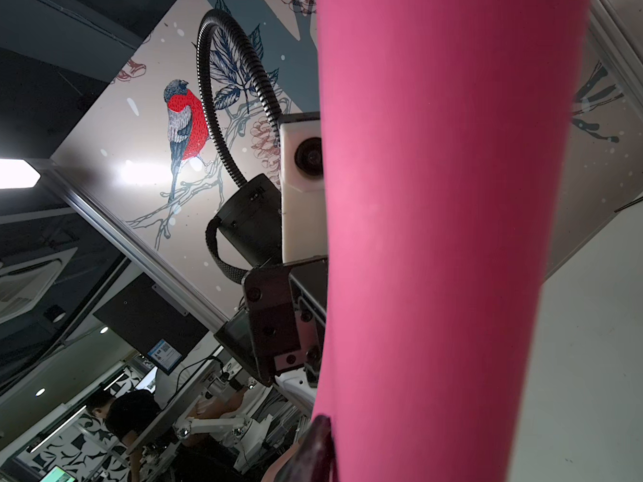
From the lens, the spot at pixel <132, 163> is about 796 millimeters away.
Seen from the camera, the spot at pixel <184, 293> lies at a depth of 814 millimeters.
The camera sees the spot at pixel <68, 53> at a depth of 2522 millimeters.
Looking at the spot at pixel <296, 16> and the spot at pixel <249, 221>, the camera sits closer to the spot at pixel <249, 221>.
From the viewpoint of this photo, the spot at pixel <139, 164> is 795 millimeters away.
